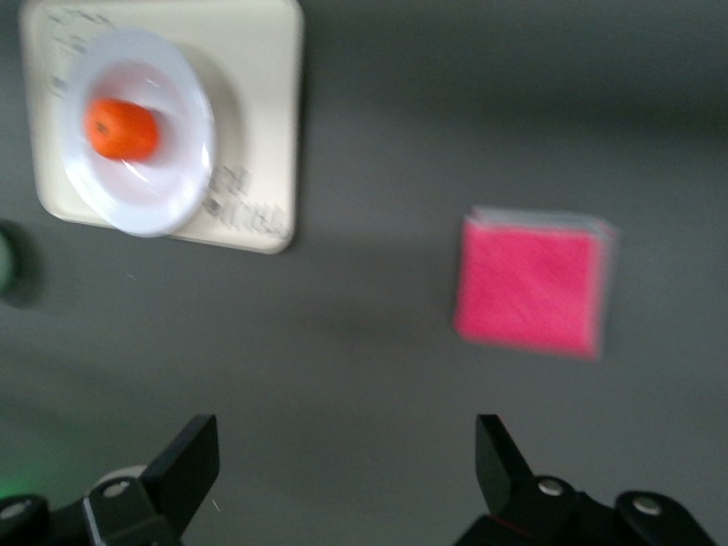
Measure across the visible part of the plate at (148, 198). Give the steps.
True size ≈ 22.9 cm
Edges: (138, 30), (138, 236)
Size in the image = 236 - 30 = 206 px
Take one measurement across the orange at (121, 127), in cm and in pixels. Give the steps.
True size ≈ 6.5 cm
Edges: (117, 159), (126, 101)
Size in the image = sqrt((126 - 117)^2 + (159 - 101)^2) = 59 px
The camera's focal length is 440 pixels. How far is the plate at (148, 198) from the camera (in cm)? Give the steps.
Distance from the camera = focal length * true size / size in the image = 440 * 22.9 / 206 = 48.9 cm
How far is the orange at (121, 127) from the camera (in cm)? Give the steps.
Distance from the camera = focal length * true size / size in the image = 440 * 6.5 / 59 = 48.5 cm
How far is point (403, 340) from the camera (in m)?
0.468
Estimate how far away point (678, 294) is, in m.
0.375
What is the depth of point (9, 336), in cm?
69.4
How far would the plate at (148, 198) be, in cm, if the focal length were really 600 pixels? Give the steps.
Distance from the camera = focal length * true size / size in the image = 600 * 22.9 / 206 = 66.7 cm
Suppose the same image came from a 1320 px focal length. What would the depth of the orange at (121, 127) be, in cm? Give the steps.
Distance from the camera = focal length * true size / size in the image = 1320 * 6.5 / 59 = 145.4 cm
